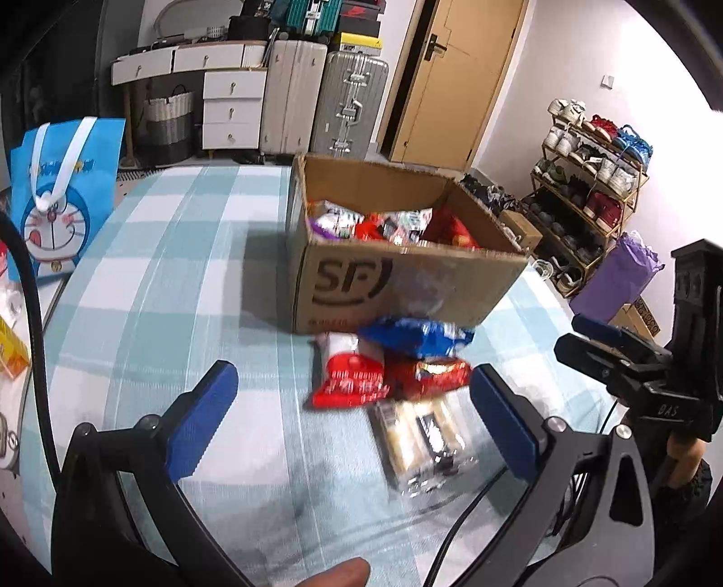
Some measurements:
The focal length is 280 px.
how far away is point x=354, y=436 from the camera in this shot
(Unit: millimeters) Number only.
225

Distance of point x=525, y=300 from the lens? (Unit: millimeters) Number only.
441

How far from the camera would you say point x=148, y=132 is? (Unit: millimeters) Number only.
1331

Estimate the camera's range to point x=508, y=478. (Unit: millimeters) Number only.
210

Checking: how far is point x=381, y=445 from my camera right now? (Unit: millimeters) Number only.
223

Work out how far point x=322, y=167 is from the camera's viewpoint. (Unit: millimeters) Number only.
344

Say the depth of point x=284, y=183. (Unit: millimeters) Number only.
525

Estimate, in the real 3D scene, the distance from point x=525, y=300 to point x=322, y=167. (Unit: millimeters) Number only.
413

